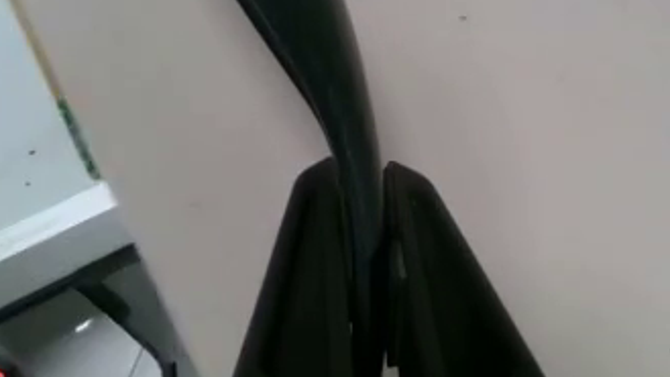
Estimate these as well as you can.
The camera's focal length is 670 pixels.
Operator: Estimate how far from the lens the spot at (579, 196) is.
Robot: 17.6 cm.
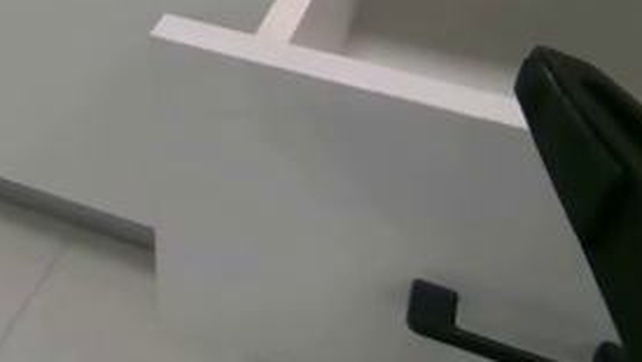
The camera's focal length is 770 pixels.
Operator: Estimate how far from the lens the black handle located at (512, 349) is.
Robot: 37.1 cm.
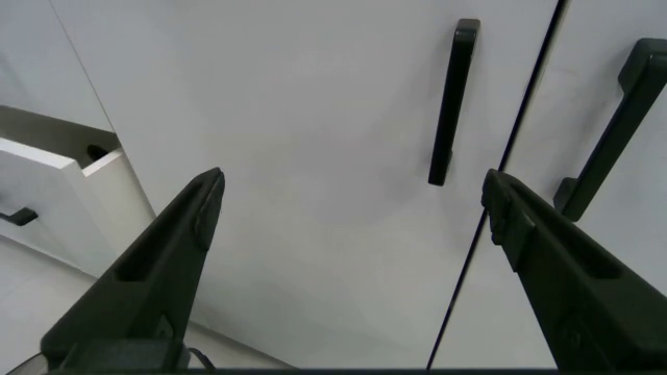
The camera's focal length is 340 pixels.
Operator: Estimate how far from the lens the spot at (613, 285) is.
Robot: 7.4 cm.
